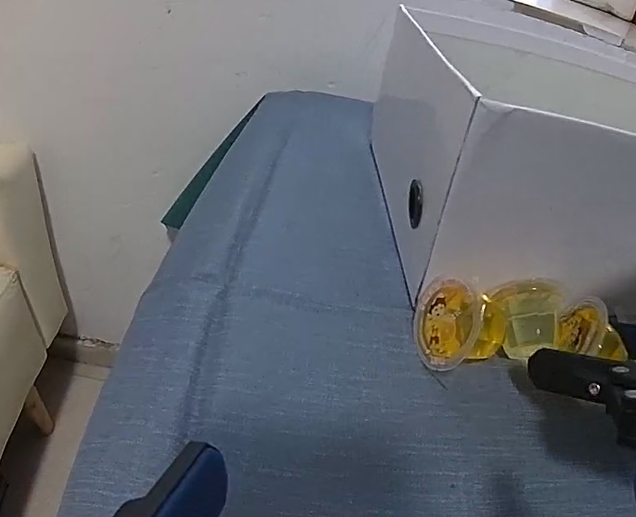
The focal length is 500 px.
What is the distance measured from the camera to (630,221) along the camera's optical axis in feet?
0.716

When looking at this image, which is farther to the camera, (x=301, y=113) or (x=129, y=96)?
(x=129, y=96)

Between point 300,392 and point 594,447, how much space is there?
140 mm

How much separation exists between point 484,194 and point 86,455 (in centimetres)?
20.6

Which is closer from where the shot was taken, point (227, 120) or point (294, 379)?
point (294, 379)

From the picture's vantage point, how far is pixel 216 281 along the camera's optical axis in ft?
0.865

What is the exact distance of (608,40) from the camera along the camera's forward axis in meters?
0.464

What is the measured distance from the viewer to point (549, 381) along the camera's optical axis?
0.640 ft

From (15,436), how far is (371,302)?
858 millimetres

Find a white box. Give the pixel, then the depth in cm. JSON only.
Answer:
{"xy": [573, 195], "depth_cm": 20.9}

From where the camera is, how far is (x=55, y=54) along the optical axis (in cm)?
55.4

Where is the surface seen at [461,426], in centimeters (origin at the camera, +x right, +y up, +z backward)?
(6.2, -7.4, -20.3)

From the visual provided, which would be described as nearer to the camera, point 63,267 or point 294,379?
point 294,379

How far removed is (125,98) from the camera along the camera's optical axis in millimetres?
586

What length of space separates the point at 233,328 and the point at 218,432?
5.8 centimetres

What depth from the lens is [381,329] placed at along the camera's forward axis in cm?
24.6

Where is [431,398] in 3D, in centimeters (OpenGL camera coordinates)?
(5.0, -6.3, -21.4)

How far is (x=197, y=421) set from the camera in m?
0.197
